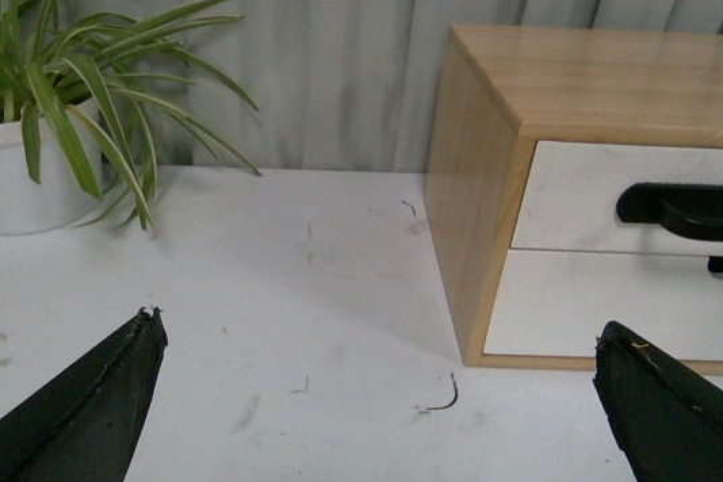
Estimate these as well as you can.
> Of the two upright gridlines in a rule-of-thirds overlay, which one, right or left, is more distant from the handle?
Left
> If we cropped this photo down to only its right half, would the handle still be in it?
Yes
> If the image were rotated by four quarter turns, would the drawer located at x=577, y=180 sit on the left or right?
Right
